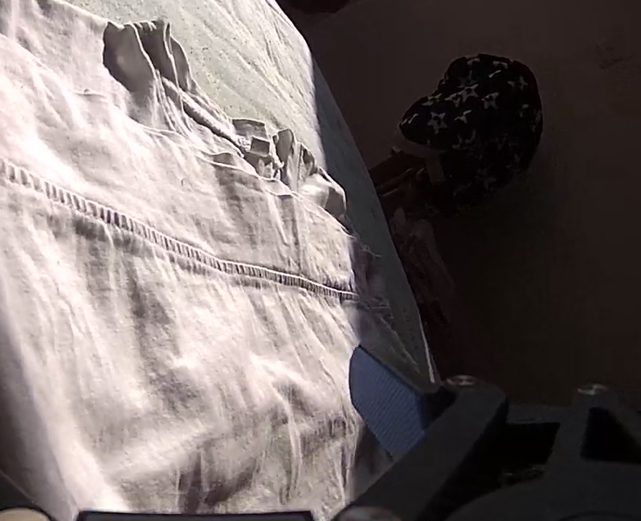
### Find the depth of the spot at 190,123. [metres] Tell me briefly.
Close to 0.29 meters.

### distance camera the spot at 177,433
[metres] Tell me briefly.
About 0.16 meters from the camera.

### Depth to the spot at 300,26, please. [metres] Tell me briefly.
Roughly 0.96 meters from the viewpoint.

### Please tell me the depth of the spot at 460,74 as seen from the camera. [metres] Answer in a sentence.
The spot at 460,74 sits about 1.46 meters away.

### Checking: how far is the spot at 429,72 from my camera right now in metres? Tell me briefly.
1.85 meters from the camera.

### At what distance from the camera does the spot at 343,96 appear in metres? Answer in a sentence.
The depth is 1.92 meters.

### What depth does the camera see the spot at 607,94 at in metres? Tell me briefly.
Roughly 1.68 meters from the viewpoint.

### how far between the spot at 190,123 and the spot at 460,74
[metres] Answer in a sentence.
They're about 1.32 meters apart.

